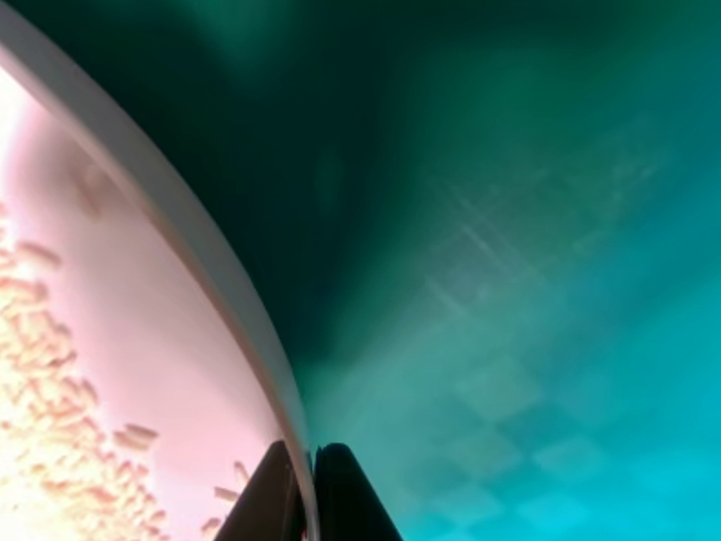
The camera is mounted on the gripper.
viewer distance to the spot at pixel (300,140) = 9 cm
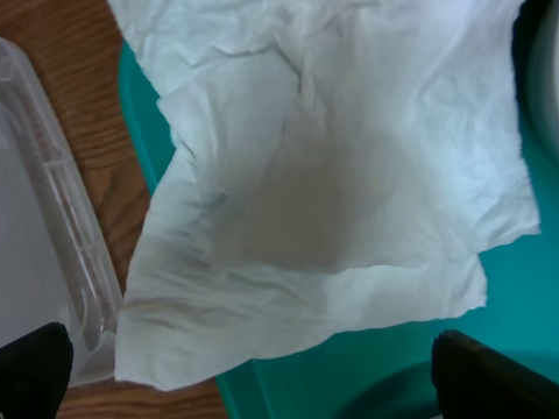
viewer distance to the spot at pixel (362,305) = 16 cm
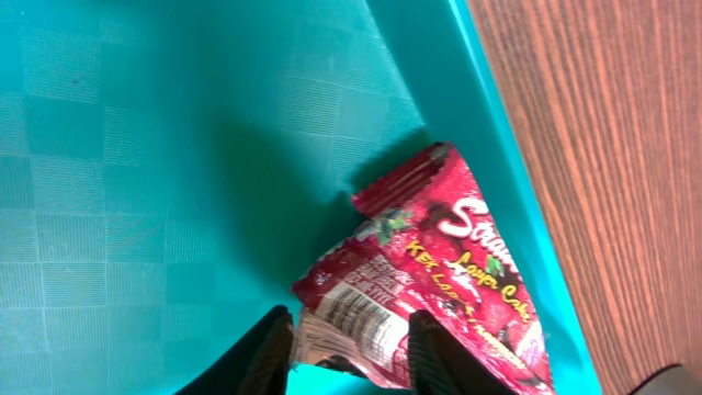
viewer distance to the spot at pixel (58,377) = 9 cm
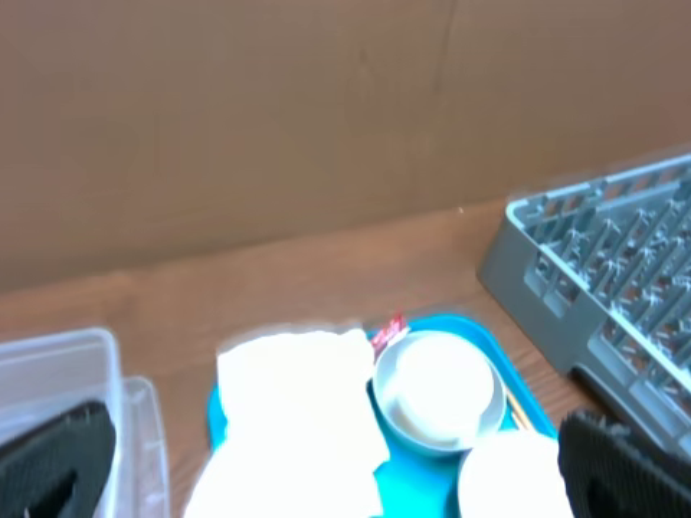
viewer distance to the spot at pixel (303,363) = 44 cm
